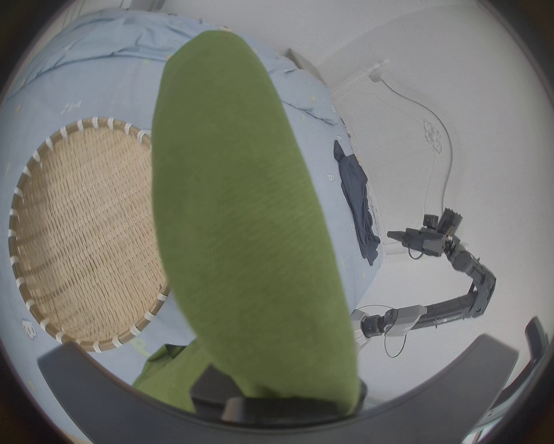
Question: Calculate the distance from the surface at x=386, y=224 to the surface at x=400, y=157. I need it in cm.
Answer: 46.1 centimeters

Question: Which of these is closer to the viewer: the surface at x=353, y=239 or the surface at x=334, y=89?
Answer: the surface at x=353, y=239

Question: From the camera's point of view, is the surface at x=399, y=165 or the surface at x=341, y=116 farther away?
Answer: the surface at x=341, y=116

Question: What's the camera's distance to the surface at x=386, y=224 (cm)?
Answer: 89.2 centimeters

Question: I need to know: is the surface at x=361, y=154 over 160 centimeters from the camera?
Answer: nope

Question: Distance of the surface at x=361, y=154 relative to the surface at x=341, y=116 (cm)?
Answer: 38.0 centimeters

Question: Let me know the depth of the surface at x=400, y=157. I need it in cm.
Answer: 75.1 centimeters

